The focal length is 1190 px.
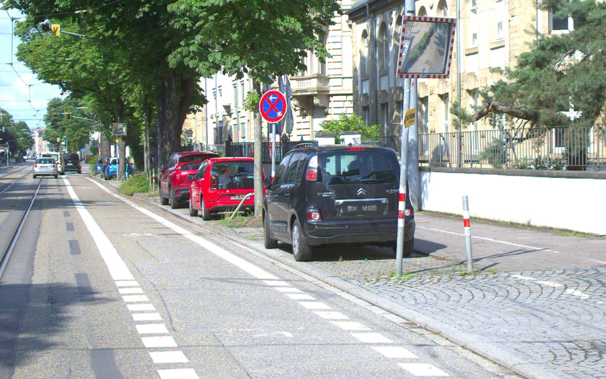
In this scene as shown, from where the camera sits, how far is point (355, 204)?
16615 mm

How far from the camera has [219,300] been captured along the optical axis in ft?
41.7

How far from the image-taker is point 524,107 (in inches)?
1202

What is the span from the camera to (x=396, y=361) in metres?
9.40

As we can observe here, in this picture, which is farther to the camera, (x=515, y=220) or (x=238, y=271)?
(x=515, y=220)

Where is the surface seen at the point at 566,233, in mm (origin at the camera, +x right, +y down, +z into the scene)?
(4389, 719, 19896)

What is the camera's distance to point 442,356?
9790mm

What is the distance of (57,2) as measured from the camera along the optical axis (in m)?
44.9

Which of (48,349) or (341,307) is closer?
(48,349)

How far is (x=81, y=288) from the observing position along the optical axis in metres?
13.8

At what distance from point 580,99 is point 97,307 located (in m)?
20.9

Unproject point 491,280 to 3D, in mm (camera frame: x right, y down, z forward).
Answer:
(2306, 1098, 14573)

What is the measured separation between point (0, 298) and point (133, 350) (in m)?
3.80

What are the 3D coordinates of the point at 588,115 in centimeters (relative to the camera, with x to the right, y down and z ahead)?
(725, -187, 3027)

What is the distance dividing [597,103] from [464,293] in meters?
17.6

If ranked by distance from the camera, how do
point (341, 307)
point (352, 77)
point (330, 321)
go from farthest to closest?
point (352, 77)
point (341, 307)
point (330, 321)

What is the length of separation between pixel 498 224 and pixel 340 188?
7272 mm

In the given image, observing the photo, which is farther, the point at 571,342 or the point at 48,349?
the point at 571,342

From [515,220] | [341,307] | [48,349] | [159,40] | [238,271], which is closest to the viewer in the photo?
[48,349]

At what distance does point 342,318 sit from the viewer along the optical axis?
11735mm

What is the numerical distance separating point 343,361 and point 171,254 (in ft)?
31.9

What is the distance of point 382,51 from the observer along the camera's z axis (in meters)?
54.3

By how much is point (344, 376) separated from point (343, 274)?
7162 mm
